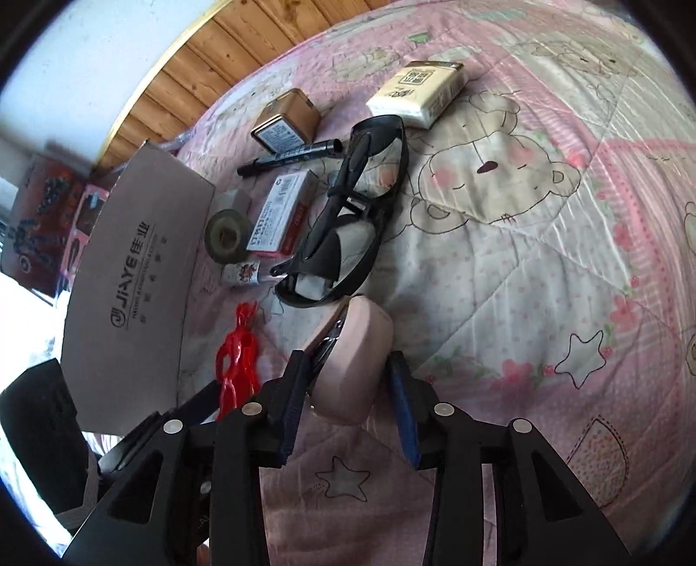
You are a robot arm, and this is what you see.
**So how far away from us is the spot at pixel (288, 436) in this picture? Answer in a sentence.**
As far as I can tell, the spot at pixel (288, 436) is 76 mm from the camera.

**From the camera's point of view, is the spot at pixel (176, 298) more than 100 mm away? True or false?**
true

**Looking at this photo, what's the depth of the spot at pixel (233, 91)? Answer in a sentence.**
Seen from the camera, the spot at pixel (233, 91) lies at a depth of 462 mm.

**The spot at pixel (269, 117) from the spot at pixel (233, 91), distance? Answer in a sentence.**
The estimated distance from the spot at pixel (233, 91) to the spot at pixel (269, 117) is 446 mm.

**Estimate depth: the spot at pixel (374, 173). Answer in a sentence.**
The camera is separated from the spot at pixel (374, 173) by 174 mm.

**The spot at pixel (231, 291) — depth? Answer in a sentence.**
The picture puts the spot at pixel (231, 291) at a depth of 208 mm.

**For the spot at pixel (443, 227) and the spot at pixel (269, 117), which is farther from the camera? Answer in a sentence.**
Between the spot at pixel (443, 227) and the spot at pixel (269, 117), the one lying at greater depth is the spot at pixel (269, 117).

